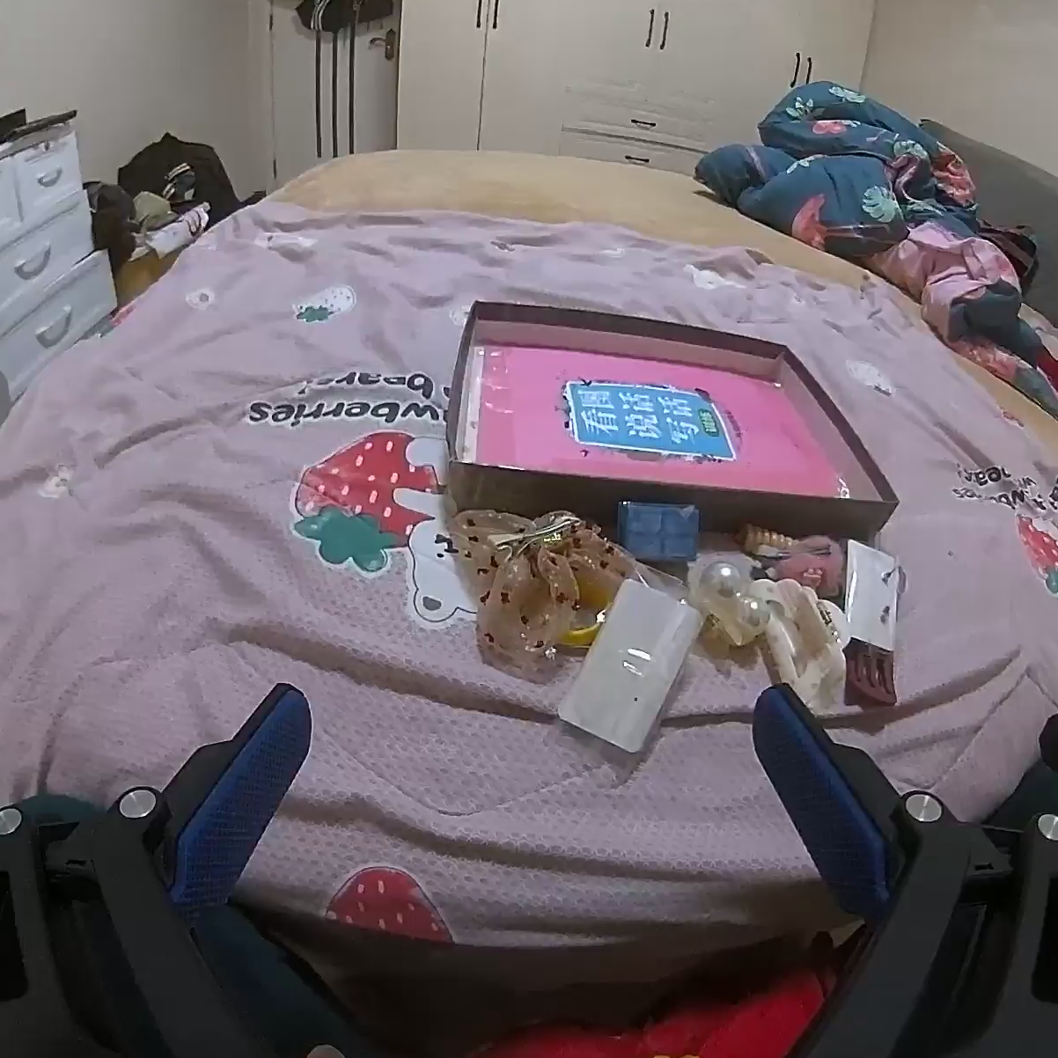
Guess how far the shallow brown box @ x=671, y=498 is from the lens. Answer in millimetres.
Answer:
297
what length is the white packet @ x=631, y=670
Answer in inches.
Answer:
3
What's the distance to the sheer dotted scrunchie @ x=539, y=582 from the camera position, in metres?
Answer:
0.24
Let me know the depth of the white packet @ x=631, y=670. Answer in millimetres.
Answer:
228
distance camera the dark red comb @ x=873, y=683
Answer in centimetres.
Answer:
25
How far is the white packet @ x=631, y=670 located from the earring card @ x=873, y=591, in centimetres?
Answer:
17
